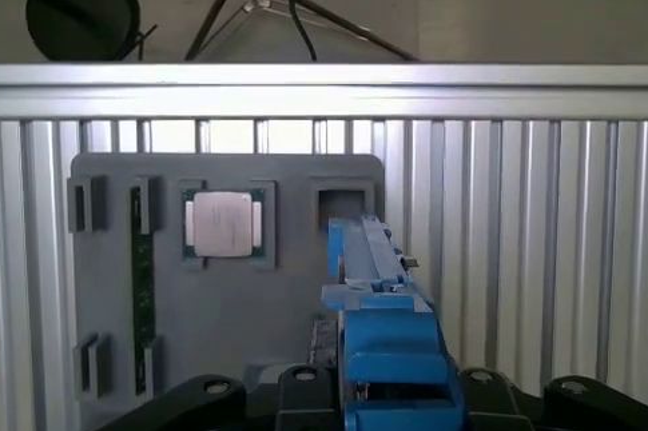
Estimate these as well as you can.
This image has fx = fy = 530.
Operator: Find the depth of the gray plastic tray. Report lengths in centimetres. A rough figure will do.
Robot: About 35 cm from the camera.
